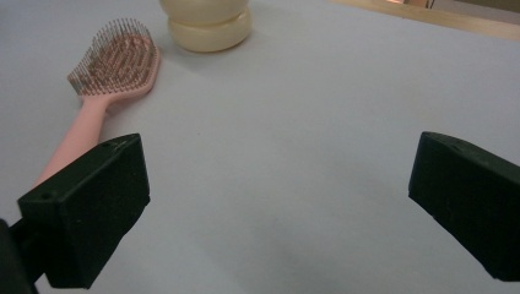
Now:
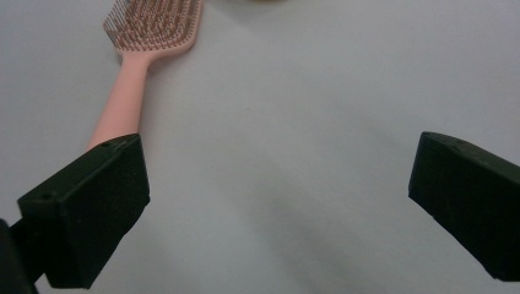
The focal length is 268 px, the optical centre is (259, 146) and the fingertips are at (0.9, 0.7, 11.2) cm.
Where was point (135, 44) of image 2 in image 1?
[96, 91]
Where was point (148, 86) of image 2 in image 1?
[106, 124]
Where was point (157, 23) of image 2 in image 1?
[118, 73]
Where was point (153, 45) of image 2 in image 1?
[113, 90]
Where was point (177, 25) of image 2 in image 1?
[136, 74]
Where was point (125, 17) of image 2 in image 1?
[89, 71]
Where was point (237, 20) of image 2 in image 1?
[190, 68]
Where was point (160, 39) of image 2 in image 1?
[119, 85]
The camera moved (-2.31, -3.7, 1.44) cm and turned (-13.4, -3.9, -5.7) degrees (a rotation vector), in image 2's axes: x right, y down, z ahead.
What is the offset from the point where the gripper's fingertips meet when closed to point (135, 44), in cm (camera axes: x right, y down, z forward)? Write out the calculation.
Same point in image 1: (96, 91)
Lens distortion: small
Without the rotation = (96, 91) rotated by (13.4, 3.9, 5.7) degrees = (117, 8)
Disparity in y = 8 - 44 = -36 px
Pixels from centre = 8 - 146 = -138 px
Depth = (focal length · move down - pixels from centre · move ahead) / disparity = (268 · (-3.7) - (-138) · 1.44) / (-36) = (-991.6 - (-198.72)) / (-36) = -792.88 / (-36) = 22.0 cm
Right of the camera ≈ -10.3 cm
Down from the camera ≈ -8.5 cm
From the fingertips = (right, down, depth) - fingertips = (-10.3, -8.5, 22.0) - (0.9, 0.7, 11.2) = (-11.2, -9.2, 10.8) cm
Is that point where the fingertips would close? no
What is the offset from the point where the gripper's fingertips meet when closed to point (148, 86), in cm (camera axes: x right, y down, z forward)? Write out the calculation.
Same point in image 1: (106, 124)
Lens distortion: small
Without the rotation = (106, 124) rotated by (13.4, 3.9, 5.7) degrees = (128, 46)
Disparity in y = 46 - 86 = -40 px
Pixels from centre = 46 - 146 = -100 px
Depth = (focal length · move down - pixels from centre · move ahead) / disparity = (268 · (-3.7) - (-100) · 1.44) / (-40) = (-991.6 - (-144)) / (-40) = -847.6 / (-40) = 21.2 cm
Right of the camera = (x - centre x) · depth / focal length = (148 - 259) · 21.2 / 268 = -8.8 cm
Down from the camera = (y - centre y) · depth / focal length = (86 - 146) · 21.2 / 268 = -4.7 cm
From the fingertips = (right, down, depth) - fingertips = (-8.8, -4.7, 21.2) - (0.9, 0.7, 11.2) = (-9.7, -5.4, 10.0) cm
Is that point where the fingertips would close? no
